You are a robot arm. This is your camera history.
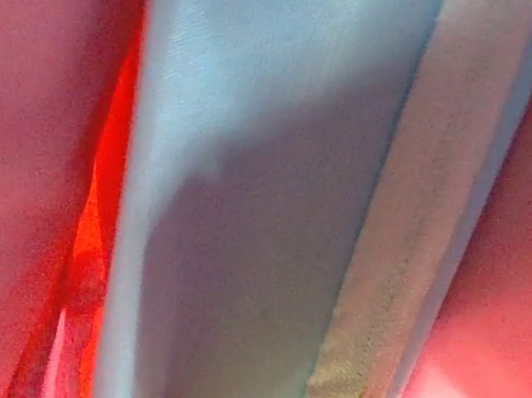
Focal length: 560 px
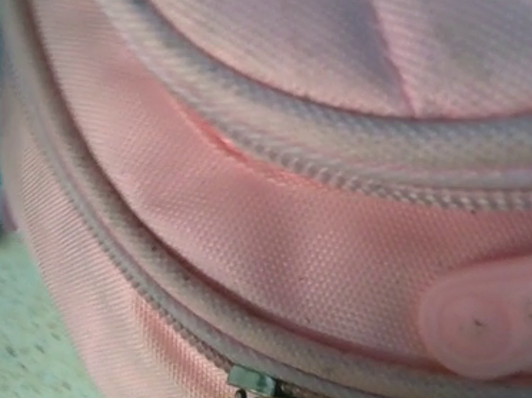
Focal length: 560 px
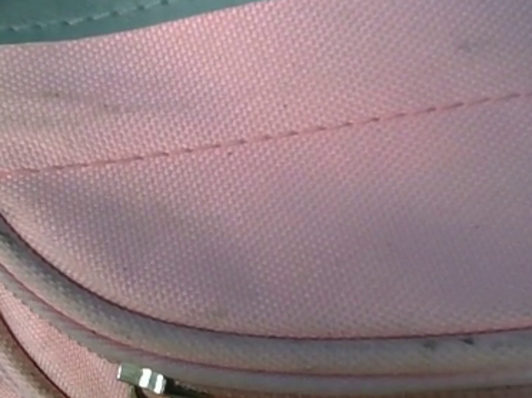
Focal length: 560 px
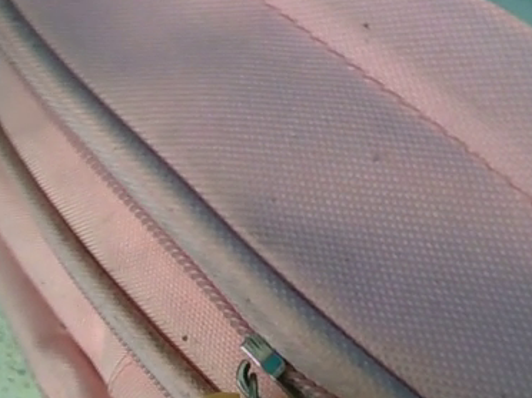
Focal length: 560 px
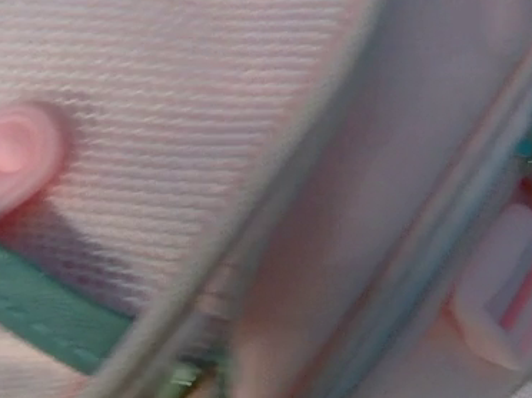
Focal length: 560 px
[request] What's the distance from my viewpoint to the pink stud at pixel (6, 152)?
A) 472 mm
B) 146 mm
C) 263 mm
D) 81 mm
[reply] D) 81 mm
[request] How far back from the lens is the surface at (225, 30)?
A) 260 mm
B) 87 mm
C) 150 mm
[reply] B) 87 mm
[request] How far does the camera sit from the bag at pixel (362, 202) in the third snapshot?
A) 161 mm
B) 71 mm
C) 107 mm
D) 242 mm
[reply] B) 71 mm
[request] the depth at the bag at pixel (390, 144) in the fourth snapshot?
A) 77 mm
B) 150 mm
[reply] A) 77 mm
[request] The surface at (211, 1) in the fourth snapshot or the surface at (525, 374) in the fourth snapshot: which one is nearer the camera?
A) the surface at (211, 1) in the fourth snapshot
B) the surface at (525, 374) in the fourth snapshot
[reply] B) the surface at (525, 374) in the fourth snapshot
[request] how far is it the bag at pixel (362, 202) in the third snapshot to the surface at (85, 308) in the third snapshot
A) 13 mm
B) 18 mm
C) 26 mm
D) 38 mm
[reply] D) 38 mm
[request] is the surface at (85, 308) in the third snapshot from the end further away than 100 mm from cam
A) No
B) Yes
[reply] A) No
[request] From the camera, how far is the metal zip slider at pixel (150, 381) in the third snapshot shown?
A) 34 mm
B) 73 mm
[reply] B) 73 mm
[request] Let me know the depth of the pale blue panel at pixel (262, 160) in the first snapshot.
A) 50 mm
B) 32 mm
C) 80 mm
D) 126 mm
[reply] C) 80 mm
